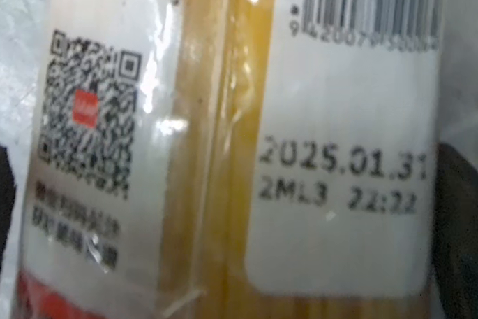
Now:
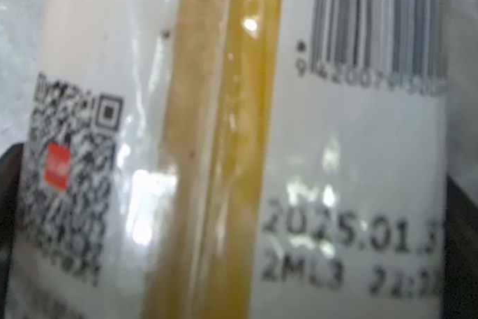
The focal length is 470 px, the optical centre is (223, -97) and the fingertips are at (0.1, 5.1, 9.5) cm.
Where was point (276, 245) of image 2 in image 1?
[271, 172]
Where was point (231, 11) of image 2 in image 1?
out of view
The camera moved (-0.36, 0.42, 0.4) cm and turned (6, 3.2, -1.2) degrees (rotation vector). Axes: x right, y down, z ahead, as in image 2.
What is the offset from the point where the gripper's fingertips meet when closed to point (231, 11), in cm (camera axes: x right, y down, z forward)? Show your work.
Match in image 1: out of view, so can't triangulate
Depth by eye ≈ 7.5 cm
Right of the camera = (x - centre x) · depth / focal length = (231 - 223) · 7.5 / 470 = 0.1 cm
Down from the camera = (y - centre y) · depth / focal length = (11 - (-97)) · 7.5 / 470 = 1.7 cm
From the fingertips = (right, down, depth) - fingertips = (0.1, 1.7, 7.5) - (0.1, 5.1, 9.5) = (0.0, -3.4, -2.0) cm
Between the fingers? no
